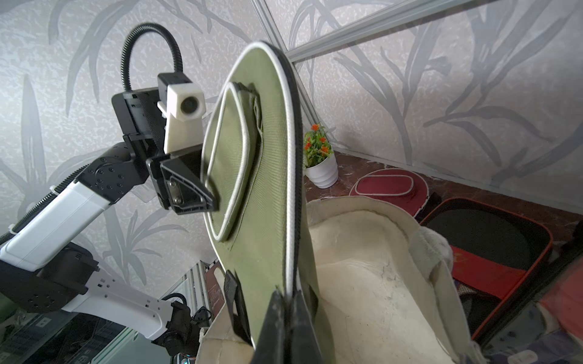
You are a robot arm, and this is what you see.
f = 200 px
depth of the olive case near (274, 176) (cm)	10
depth of point (68, 167) (cm)	59
depth of point (41, 155) (cm)	55
depth of point (53, 118) (cm)	54
depth of point (379, 82) (cm)	55
depth of point (154, 48) (cm)	60
